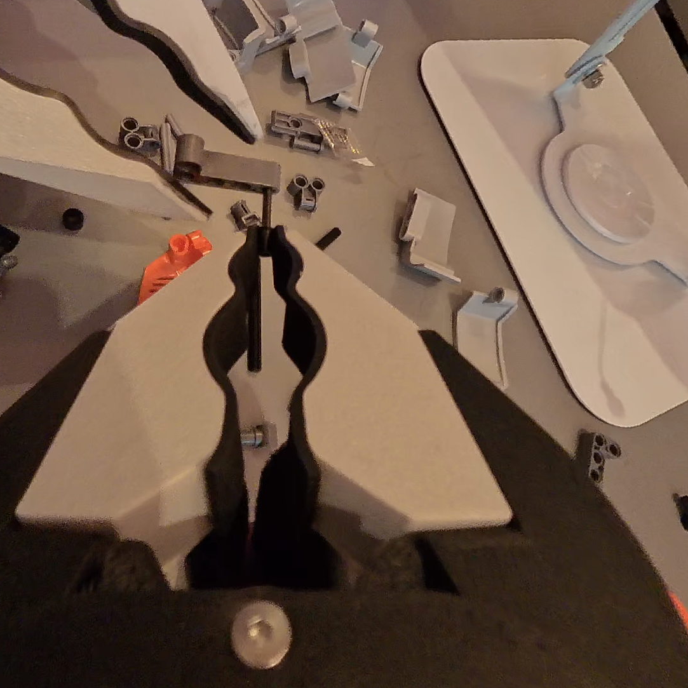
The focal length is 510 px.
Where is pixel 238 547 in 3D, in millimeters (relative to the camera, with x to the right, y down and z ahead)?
(-38, 66, 177)

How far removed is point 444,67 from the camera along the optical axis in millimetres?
285

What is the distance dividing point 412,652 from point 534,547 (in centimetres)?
2.2

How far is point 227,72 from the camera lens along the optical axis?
0.122m

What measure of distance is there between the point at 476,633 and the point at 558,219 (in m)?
0.272

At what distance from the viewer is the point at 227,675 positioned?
0.050 meters

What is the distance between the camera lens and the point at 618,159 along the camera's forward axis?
31.4cm

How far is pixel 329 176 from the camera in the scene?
0.233 meters

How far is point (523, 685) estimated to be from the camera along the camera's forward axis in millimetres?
54

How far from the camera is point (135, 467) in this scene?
0.224ft

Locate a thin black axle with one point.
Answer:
(256, 304)

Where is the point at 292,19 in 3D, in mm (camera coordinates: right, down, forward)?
(-25, -152, 218)

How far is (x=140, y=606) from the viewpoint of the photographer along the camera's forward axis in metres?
0.052
